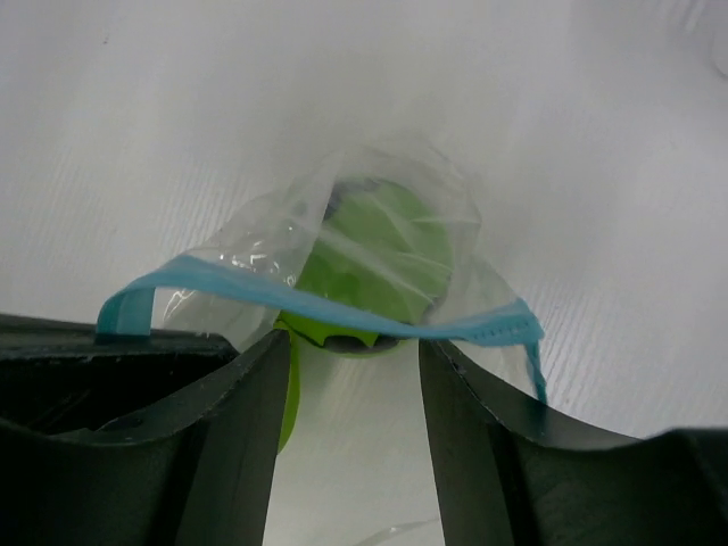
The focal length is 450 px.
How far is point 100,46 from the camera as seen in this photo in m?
0.273

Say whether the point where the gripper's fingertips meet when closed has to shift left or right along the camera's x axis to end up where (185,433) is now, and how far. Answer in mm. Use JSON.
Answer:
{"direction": "left", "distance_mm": 23}

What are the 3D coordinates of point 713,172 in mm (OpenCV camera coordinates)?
(178, -53, 224)

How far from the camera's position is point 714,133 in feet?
0.732

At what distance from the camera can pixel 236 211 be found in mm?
262

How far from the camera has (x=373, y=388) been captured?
0.829 ft

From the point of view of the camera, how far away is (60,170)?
28.0 cm

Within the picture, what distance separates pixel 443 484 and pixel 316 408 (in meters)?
0.157

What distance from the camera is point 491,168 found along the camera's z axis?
0.240m

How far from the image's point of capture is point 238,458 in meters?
0.086

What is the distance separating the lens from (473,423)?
82mm

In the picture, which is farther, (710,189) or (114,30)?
(114,30)

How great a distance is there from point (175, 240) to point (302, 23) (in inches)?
5.79

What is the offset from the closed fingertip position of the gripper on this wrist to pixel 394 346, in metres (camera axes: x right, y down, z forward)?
(0.020, 0.017, 0.090)

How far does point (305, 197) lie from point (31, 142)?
18.7 cm

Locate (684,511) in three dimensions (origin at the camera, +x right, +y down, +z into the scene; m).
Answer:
(0.025, 0.018, 0.035)

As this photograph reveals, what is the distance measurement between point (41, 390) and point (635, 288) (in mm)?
251

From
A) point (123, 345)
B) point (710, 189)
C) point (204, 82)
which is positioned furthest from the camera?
point (204, 82)

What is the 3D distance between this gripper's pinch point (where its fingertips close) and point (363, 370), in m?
0.109

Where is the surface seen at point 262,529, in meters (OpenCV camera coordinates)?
(-0.025, 0.062, 0.109)

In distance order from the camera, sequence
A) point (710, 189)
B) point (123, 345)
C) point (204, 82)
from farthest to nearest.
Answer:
point (204, 82)
point (710, 189)
point (123, 345)

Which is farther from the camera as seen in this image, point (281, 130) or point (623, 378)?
point (281, 130)

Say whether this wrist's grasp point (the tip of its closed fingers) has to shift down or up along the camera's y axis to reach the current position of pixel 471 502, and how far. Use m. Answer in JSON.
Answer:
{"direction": "down", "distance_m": 0.022}

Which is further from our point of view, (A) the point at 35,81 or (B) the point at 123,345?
(A) the point at 35,81

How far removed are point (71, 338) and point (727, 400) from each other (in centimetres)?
28.6

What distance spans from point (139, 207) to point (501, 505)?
271 mm

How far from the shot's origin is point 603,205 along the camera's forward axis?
0.761 ft
